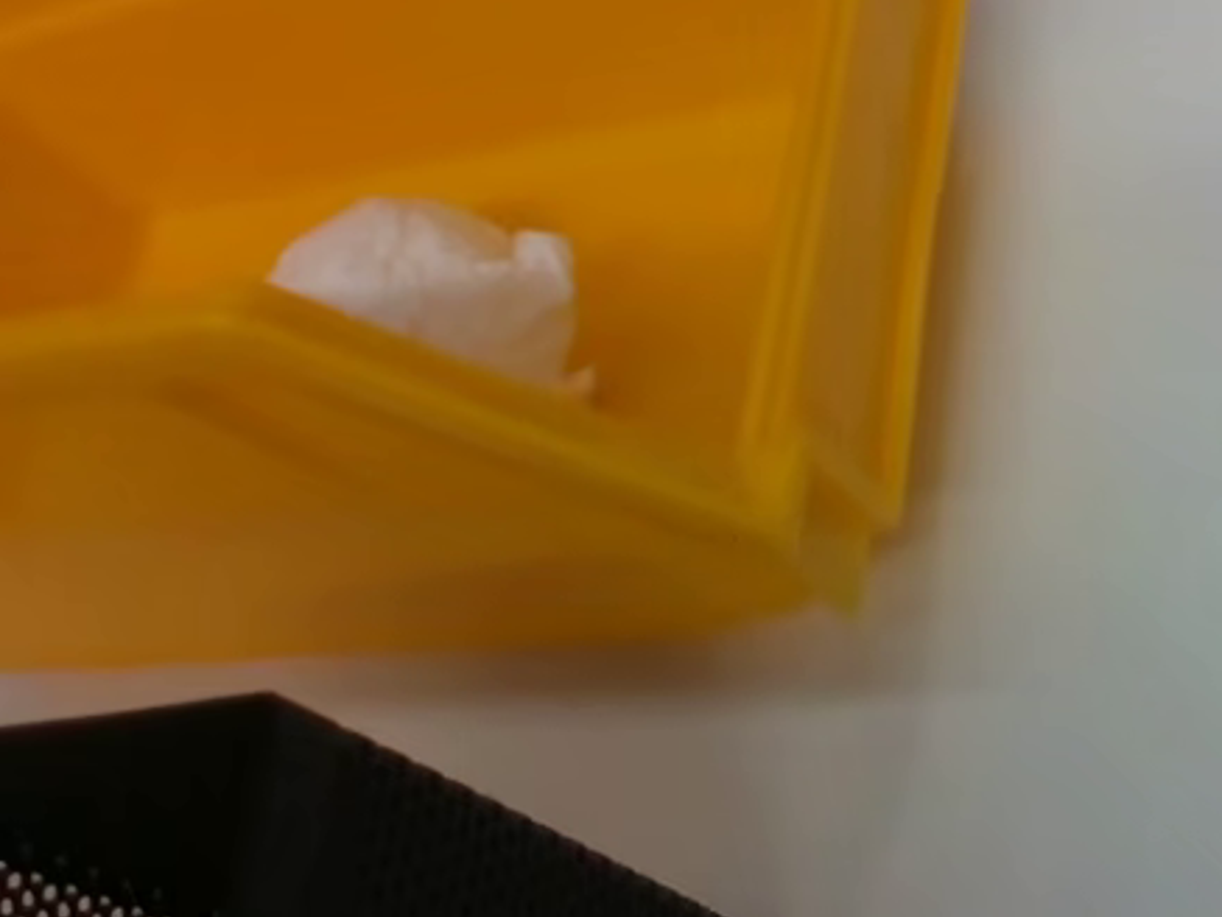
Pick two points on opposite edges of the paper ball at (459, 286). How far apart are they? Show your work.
Physical size ≈ 5.2 cm
Edges: (295, 242), (574, 317)
Apparent size = √((574 - 295)² + (317 - 242)²) = 289 px
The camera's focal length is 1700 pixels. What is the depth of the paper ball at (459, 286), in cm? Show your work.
Distance = focal length · physical size / apparent size = 1700 · 5.2 / 289 = 30.6 cm
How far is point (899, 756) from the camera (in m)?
0.26
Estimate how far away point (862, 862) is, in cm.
25.1
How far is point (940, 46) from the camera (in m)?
0.28
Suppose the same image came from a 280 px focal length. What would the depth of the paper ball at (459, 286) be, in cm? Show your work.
Distance = focal length · physical size / apparent size = 280 · 5.2 / 289 = 5.0 cm
